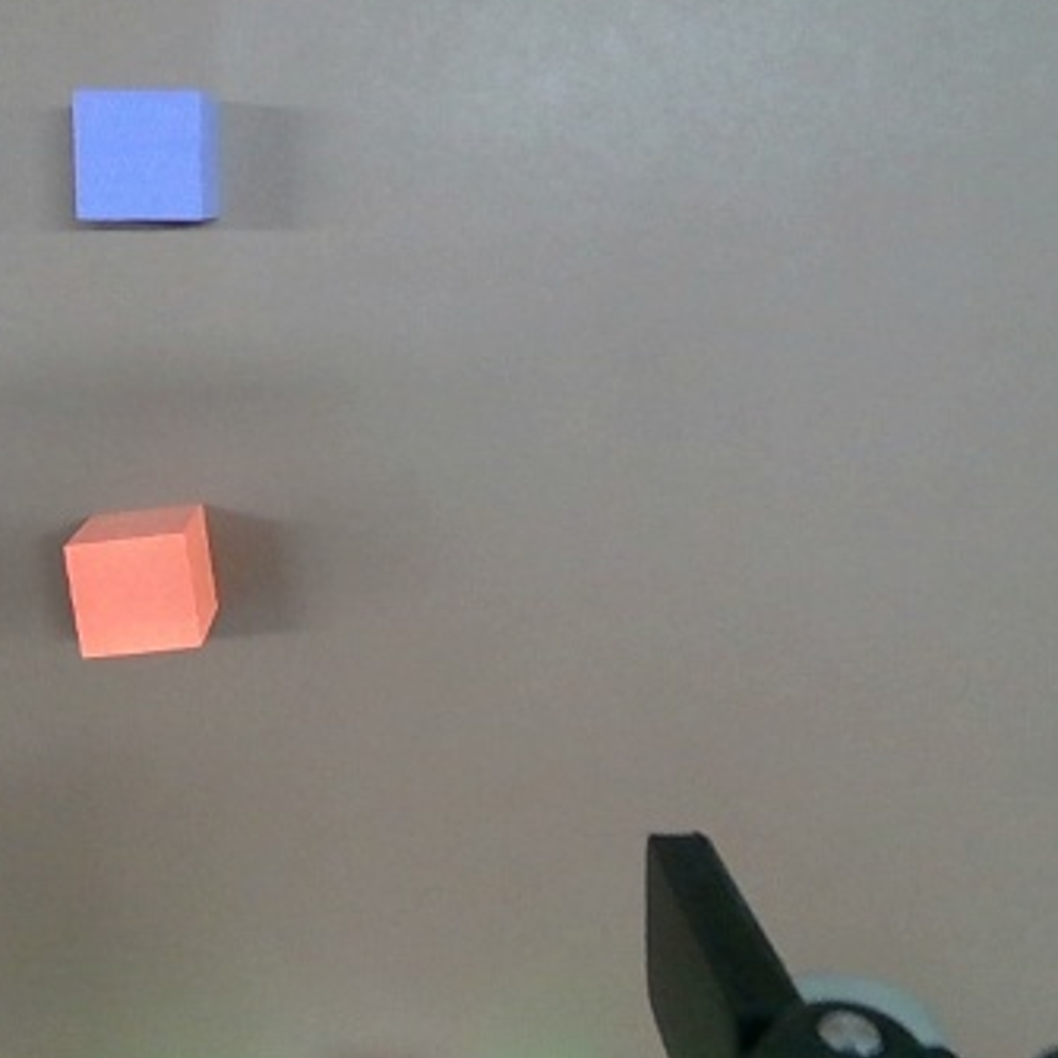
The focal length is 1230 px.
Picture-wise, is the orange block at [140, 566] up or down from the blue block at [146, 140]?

down

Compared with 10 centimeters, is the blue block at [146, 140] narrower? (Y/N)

Y

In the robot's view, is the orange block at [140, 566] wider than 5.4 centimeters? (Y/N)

Y

